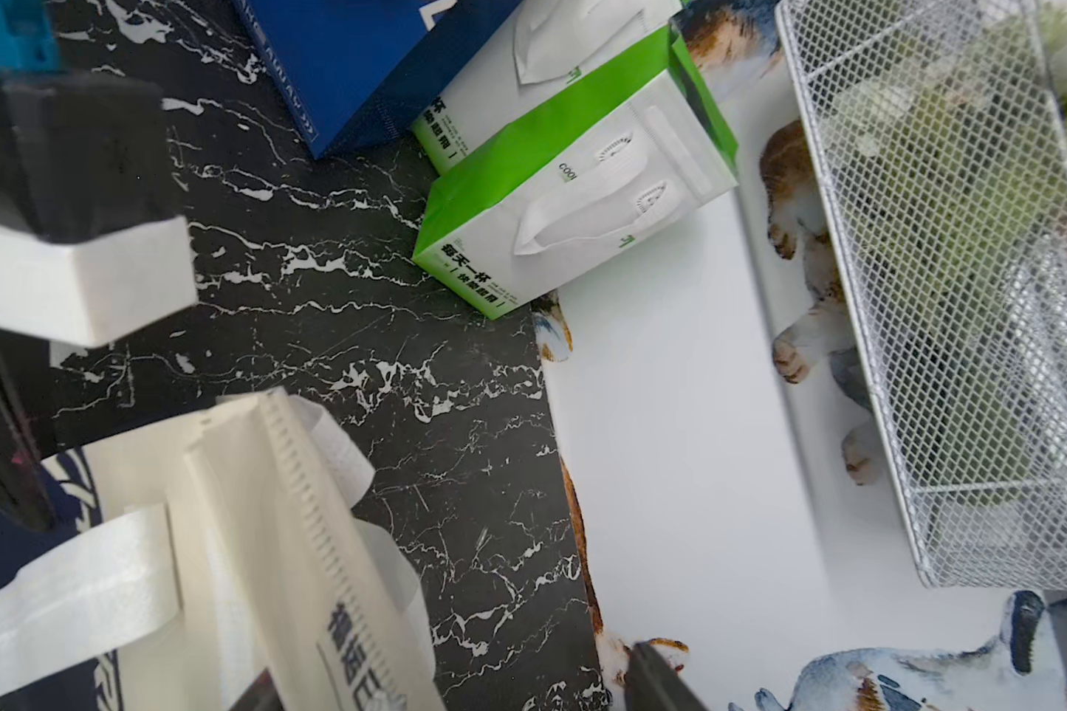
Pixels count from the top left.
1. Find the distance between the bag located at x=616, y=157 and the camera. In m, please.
Depth: 0.352 m.
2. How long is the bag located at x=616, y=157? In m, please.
around 0.267 m
